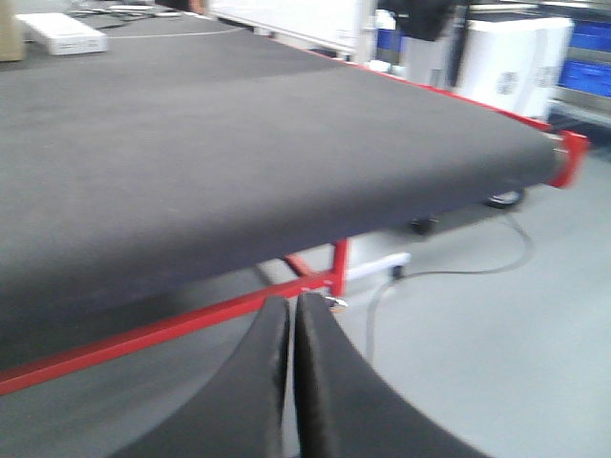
Looking at this photo, what's the depth of the point at (242,162)? -> 0.65 metres.
Which one is closer to the lens, the point at (242,439) or the point at (369,146), in this image? -> The point at (242,439).
How much is the distance from the point at (242,439) to the point at (242,162)? -> 0.60 metres.
Tell me the distance from the camera to the point at (434,414). -> 1.24 metres.
Say the depth of the point at (426,239). -> 2.03 metres.
